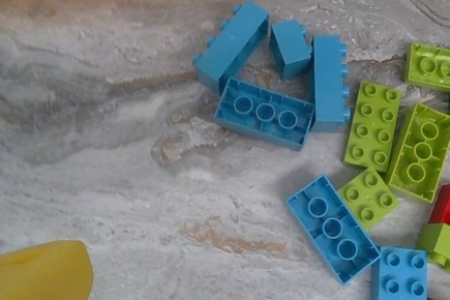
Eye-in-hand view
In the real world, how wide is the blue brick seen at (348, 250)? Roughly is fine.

Approximately 3cm.

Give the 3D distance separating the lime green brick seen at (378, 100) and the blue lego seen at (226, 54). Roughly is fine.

That's roughly 12cm.

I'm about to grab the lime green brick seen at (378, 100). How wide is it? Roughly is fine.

About 3cm.

